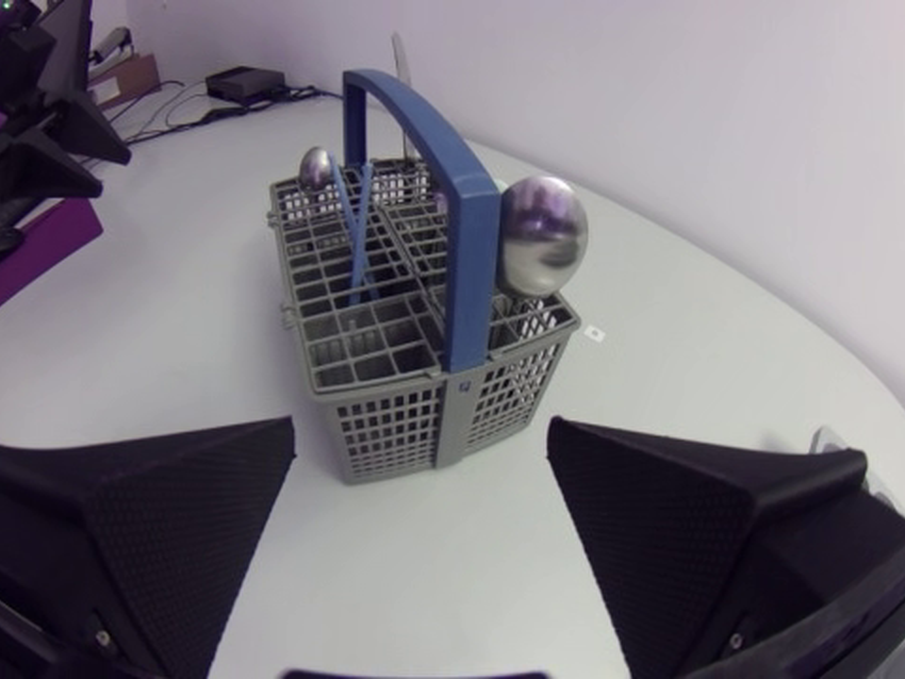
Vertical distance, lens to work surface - 281 millimetres
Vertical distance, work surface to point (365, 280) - 120 millimetres
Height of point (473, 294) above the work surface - 163 millimetres
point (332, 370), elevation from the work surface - 117 millimetres
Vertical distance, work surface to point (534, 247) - 178 millimetres
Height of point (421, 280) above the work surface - 120 millimetres
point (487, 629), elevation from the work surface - 0 millimetres
